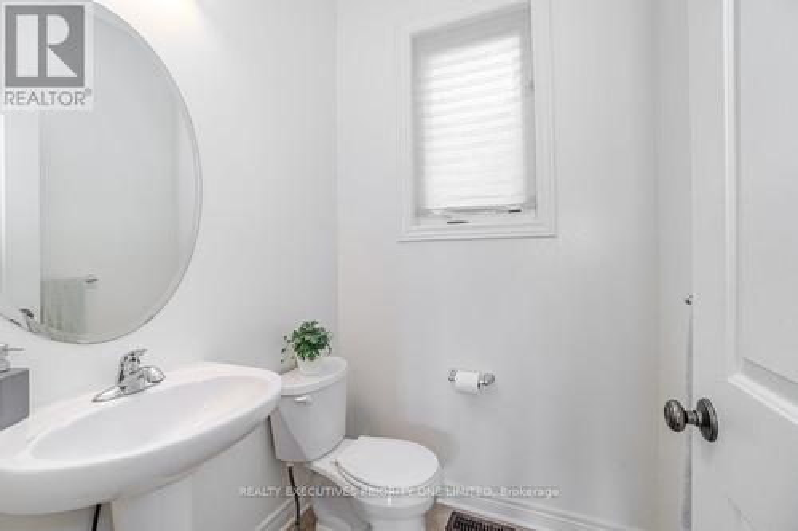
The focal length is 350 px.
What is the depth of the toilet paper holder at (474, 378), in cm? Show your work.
Edges: (448, 377), (494, 382)
Real size: about 20.6 cm
Size in pixels = sqrt((494 - 448)^2 + (382 - 377)^2) = 46 px
Distance = focal length * real size / size in pixels = 350 * 20.6 / 46 = 156.7 cm
